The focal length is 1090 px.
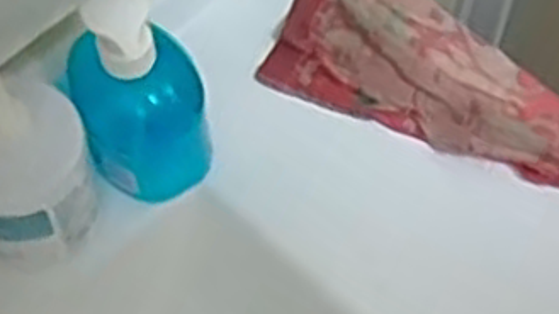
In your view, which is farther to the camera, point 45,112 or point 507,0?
point 507,0

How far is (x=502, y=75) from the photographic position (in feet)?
2.359

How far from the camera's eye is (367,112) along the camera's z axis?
73.0 centimetres

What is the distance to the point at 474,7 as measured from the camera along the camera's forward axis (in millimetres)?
1080

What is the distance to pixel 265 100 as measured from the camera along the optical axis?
0.743 metres

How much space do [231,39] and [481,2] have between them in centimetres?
40.5

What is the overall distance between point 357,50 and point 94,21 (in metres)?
0.225

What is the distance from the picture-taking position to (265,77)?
0.746 m

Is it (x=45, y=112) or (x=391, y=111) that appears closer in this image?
(x=45, y=112)

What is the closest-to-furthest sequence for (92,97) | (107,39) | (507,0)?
(107,39) < (92,97) < (507,0)

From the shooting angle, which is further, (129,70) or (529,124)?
(529,124)

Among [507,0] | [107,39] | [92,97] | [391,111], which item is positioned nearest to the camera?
[107,39]

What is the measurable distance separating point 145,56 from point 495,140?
236 mm

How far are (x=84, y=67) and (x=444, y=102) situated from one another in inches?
9.18

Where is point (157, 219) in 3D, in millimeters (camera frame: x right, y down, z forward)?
(-78, 40, 697)

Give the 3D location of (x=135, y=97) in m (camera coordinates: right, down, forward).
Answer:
(-0.087, -0.036, 0.660)

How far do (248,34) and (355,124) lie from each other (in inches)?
3.88

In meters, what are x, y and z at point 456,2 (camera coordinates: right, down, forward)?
(0.170, -0.149, 1.052)

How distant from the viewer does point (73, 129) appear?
24.52 inches

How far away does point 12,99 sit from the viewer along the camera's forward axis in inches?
22.97

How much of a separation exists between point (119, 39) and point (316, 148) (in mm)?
193

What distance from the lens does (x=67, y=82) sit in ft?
2.135

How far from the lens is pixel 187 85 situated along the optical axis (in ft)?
2.179
